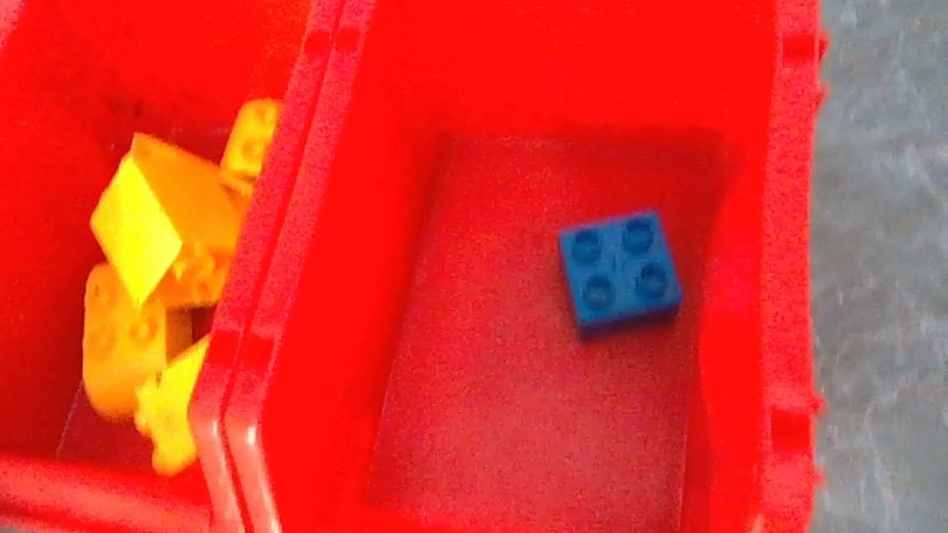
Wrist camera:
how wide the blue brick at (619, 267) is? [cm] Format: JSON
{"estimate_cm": 3.1}
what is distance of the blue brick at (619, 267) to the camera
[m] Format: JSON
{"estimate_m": 0.198}
